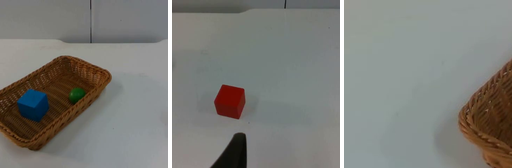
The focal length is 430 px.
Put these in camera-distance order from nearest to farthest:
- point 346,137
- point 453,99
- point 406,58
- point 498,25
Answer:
point 346,137 < point 453,99 < point 406,58 < point 498,25

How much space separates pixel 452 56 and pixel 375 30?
0.398ft

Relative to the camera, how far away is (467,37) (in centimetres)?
62.1

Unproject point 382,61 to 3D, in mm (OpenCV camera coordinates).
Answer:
(-61, -31, 583)

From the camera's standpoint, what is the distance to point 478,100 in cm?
45.1

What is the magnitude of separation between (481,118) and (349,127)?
152mm

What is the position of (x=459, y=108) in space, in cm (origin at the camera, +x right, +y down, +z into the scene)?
(3.7, 2.9, 52.6)

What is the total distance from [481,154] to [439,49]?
0.584ft

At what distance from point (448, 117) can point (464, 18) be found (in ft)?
0.630

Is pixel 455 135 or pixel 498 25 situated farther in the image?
pixel 498 25

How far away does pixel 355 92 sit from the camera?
1.771 feet

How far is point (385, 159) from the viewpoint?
46.9cm

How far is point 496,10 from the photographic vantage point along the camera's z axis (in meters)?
0.665

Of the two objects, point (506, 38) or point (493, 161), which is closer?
point (493, 161)

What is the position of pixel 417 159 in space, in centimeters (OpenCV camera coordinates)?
(-1.1, 8.2, 47.1)

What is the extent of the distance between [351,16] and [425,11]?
0.111 metres

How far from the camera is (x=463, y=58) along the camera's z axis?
0.588m

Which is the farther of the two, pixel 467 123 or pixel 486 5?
pixel 486 5

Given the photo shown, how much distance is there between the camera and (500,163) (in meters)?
0.435

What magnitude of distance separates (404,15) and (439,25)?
0.184ft

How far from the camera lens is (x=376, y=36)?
619 mm

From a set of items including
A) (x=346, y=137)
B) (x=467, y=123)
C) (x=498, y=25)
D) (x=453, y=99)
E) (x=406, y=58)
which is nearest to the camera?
(x=467, y=123)

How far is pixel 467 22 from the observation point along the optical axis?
25.35 inches
